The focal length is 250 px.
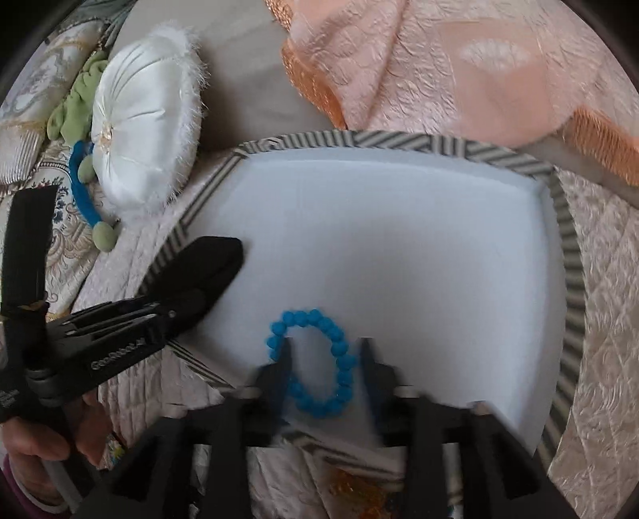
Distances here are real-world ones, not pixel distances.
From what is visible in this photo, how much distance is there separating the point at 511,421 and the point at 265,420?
0.13m

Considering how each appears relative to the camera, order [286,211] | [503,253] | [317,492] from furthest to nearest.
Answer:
[286,211]
[503,253]
[317,492]

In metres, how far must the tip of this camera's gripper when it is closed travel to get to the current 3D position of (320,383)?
0.02

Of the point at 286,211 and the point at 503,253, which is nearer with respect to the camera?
the point at 503,253

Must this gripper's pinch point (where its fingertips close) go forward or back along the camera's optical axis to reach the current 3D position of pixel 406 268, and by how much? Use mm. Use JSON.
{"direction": "forward", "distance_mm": 26}

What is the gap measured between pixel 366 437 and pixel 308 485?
4.9 centimetres

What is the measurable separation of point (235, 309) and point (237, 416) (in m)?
0.12

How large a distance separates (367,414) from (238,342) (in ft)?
0.33

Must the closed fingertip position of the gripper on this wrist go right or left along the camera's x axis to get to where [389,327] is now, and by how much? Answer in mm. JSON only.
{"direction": "right", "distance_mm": 39}

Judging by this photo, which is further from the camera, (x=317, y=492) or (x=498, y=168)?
(x=498, y=168)

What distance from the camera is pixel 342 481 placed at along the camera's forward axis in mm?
106

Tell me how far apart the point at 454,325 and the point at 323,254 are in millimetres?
103

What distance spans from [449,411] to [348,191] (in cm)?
18.6

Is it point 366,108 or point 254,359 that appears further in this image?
point 366,108

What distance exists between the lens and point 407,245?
0.16m

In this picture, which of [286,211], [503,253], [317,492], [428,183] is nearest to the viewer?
[317,492]

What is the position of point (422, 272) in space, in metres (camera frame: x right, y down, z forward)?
(0.065, -0.007, 0.151)

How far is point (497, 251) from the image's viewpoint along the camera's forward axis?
5.46 inches

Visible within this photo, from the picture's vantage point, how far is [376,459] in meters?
0.10

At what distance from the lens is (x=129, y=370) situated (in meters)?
0.20

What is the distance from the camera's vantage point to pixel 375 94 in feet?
0.66

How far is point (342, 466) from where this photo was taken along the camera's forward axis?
9.0 centimetres

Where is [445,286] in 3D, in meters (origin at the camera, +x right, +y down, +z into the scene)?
(0.078, 0.002, 0.141)

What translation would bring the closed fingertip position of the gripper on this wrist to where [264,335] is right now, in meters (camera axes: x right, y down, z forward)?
(-0.040, -0.001, 0.035)

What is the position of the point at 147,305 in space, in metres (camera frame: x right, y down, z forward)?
(-0.133, 0.017, 0.155)

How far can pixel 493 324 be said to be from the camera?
0.395 ft

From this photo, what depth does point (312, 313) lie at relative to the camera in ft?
0.52
